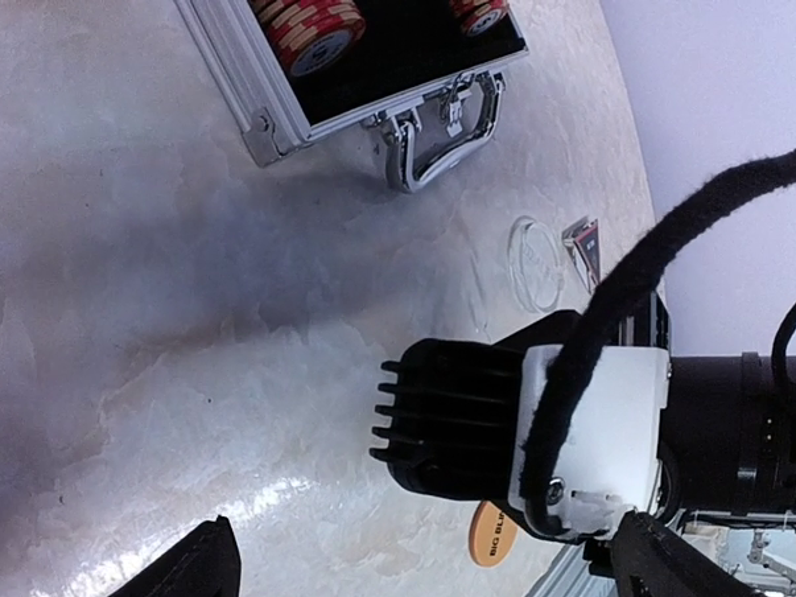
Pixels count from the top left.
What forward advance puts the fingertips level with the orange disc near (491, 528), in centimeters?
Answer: around 11.0cm
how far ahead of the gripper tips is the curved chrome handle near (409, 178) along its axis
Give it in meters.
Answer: around 0.143m
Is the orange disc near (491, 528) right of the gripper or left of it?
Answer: right
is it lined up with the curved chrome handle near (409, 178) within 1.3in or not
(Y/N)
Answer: N
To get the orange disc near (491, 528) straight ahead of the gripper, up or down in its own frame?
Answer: down
